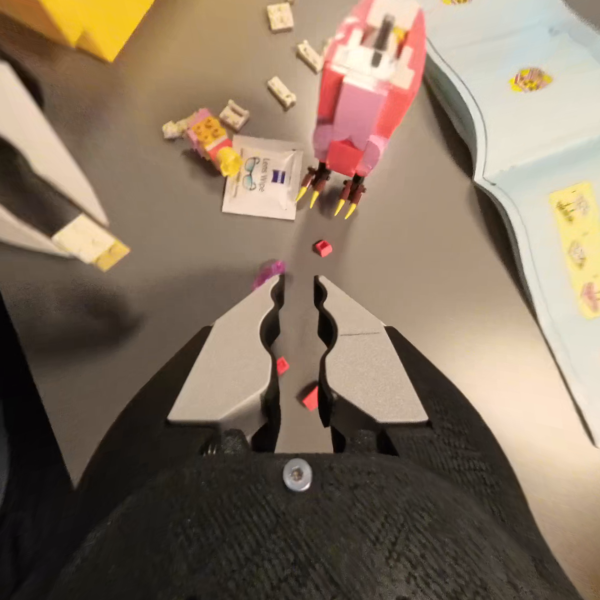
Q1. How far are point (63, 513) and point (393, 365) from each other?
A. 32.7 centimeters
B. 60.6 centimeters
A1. A

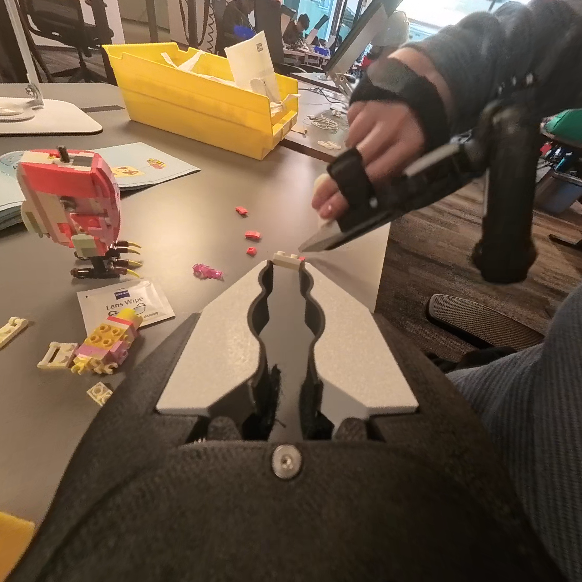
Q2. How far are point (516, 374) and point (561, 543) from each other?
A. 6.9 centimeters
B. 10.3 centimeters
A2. B

